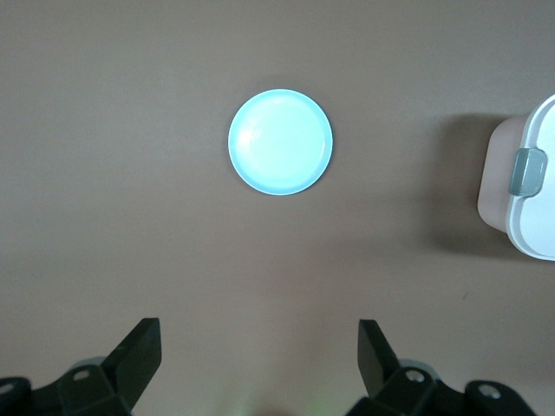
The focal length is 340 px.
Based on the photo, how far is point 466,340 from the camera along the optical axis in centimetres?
66.0

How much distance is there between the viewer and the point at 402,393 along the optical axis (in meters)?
0.097

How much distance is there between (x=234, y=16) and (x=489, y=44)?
0.443m

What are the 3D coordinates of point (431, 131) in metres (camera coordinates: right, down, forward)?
(0.271, -0.144, 0.600)

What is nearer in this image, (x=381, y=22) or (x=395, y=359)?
(x=395, y=359)

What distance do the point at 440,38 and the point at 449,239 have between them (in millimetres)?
358

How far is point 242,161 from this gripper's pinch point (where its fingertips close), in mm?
479

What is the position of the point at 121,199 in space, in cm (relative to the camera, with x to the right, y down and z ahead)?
(-30.5, -2.3, 64.5)

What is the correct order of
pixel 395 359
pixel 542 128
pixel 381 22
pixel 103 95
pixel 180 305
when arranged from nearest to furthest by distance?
pixel 395 359, pixel 542 128, pixel 381 22, pixel 103 95, pixel 180 305

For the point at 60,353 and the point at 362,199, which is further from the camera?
the point at 60,353

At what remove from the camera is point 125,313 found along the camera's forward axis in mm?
682

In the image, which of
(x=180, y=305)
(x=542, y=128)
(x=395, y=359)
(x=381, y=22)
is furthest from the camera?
(x=180, y=305)

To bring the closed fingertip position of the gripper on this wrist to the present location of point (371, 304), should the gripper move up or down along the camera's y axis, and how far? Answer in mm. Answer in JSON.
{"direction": "down", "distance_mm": 120}

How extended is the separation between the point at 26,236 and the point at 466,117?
0.869 metres

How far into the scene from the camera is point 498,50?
1.881 ft

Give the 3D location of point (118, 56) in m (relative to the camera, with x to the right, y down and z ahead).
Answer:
(-0.293, -0.280, 0.603)

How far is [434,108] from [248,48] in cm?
34.7

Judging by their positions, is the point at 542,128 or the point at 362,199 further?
the point at 362,199

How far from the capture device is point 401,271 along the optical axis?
64.3cm

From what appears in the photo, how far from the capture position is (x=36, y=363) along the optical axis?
27.92 inches

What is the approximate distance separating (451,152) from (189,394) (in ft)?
2.336

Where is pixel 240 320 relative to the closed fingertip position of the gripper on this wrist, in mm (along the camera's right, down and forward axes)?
(-69, 155, 509)

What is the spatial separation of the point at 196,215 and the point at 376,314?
40.1 centimetres

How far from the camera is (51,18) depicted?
59.7 centimetres

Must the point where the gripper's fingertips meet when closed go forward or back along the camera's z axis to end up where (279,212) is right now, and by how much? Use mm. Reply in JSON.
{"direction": "forward", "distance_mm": 471}

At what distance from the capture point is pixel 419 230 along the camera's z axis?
0.629 meters

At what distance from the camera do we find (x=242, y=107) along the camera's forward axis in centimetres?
59.1
